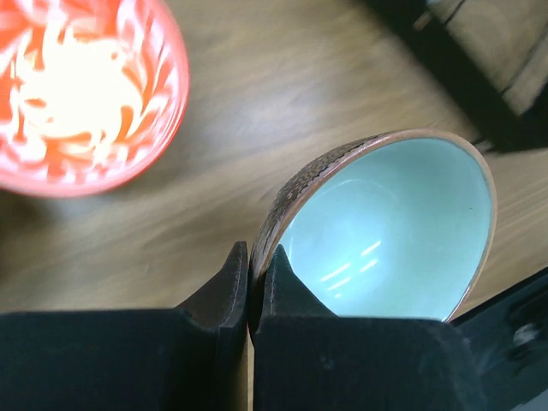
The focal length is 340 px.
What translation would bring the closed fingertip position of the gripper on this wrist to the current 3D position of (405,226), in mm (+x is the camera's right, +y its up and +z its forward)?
(74, 10, 26)

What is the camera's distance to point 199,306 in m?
0.080

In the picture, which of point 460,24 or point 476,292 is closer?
point 460,24

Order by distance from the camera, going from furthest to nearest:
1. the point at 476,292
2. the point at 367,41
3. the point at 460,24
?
1. the point at 476,292
2. the point at 460,24
3. the point at 367,41

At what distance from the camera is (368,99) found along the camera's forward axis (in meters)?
0.305

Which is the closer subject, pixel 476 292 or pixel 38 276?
pixel 38 276

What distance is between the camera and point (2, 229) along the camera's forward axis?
0.221m

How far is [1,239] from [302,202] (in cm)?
22.5

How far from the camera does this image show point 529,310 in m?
0.374

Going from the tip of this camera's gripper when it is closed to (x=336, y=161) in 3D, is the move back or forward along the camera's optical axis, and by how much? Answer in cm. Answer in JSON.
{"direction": "back", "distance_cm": 3.7}

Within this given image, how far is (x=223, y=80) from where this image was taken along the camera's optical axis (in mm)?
264

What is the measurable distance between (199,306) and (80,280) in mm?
200

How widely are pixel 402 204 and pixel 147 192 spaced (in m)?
0.179

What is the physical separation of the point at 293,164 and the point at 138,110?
13.1 cm

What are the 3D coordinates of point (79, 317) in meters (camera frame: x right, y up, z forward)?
(-0.020, -0.011, 0.034)

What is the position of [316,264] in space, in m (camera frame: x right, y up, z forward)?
(0.021, -0.029, 0.177)

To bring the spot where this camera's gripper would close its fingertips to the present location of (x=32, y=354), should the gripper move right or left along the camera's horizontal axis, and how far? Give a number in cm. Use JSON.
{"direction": "left", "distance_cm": 1.7}

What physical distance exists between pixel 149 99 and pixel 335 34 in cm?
18.2

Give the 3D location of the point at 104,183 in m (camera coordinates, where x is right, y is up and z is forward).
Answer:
(-0.084, 0.013, 0.163)

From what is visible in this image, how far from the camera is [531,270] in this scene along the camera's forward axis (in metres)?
0.378

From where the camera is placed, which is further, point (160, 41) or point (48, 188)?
point (160, 41)

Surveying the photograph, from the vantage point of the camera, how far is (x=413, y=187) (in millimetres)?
164

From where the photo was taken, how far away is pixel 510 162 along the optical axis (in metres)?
0.363

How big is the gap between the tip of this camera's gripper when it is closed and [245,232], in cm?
12.6

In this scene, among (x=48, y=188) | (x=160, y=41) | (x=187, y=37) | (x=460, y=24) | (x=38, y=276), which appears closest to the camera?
(x=48, y=188)

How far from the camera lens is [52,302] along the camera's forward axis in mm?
232

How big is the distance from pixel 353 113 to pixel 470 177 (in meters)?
0.172
